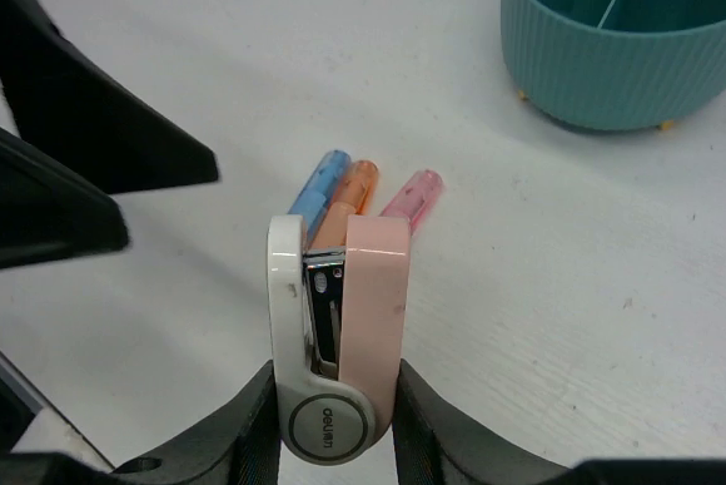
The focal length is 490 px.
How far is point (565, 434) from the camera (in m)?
0.270
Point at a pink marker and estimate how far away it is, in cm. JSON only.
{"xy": [411, 194], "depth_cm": 32.4}
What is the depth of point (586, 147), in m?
0.313
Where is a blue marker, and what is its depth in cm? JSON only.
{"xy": [318, 183], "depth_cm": 34.2}
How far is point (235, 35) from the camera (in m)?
0.422
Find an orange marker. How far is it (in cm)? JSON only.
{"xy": [352, 197], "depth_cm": 33.4}
